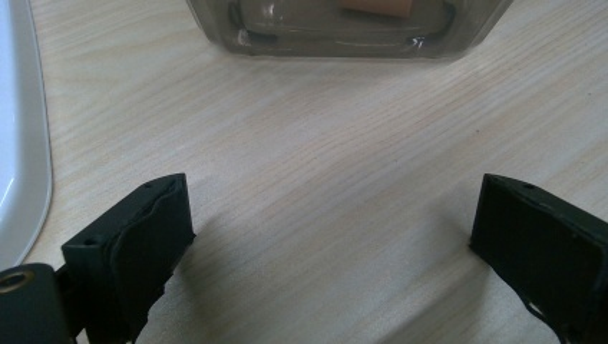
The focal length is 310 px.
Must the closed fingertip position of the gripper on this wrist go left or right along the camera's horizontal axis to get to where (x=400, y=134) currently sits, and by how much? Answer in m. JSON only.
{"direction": "right", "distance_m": 0.027}

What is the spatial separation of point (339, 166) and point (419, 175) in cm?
2.9

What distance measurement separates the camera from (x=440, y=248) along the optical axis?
0.329 ft

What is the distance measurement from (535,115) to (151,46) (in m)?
0.167

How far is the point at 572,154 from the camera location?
0.114 metres

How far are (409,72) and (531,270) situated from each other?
91 mm

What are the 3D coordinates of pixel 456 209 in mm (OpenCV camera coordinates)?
(52, 13, 106)

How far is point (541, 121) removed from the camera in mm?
120

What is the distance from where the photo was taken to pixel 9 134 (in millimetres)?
114

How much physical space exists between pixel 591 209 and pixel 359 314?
0.087 metres

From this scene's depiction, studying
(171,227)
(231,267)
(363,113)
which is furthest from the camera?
(363,113)

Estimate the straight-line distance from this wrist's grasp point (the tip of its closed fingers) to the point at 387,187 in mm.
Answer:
20

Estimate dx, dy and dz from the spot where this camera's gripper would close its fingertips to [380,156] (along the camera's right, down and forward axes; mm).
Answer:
(19, -13, 2)

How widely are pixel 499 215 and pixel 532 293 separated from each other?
18mm

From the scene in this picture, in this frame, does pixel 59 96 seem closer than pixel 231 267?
No

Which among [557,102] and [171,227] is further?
[557,102]

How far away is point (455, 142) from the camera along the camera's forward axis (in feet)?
0.384

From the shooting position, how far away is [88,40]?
0.145 m

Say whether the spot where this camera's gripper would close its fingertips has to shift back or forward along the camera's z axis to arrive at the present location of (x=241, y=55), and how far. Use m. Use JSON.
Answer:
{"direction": "forward", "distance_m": 0.025}

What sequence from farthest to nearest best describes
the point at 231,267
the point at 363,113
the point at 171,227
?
the point at 363,113, the point at 231,267, the point at 171,227

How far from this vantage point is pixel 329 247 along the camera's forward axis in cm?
10.1

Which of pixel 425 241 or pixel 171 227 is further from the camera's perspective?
pixel 425 241

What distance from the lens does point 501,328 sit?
0.090 meters

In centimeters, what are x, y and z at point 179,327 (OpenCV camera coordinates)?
(-3.7, 4.6, 9.2)

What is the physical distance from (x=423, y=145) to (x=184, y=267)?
0.094 m

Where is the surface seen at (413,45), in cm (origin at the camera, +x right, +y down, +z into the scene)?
(4.8, -5.6, 13.6)

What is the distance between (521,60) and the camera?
5.29 inches
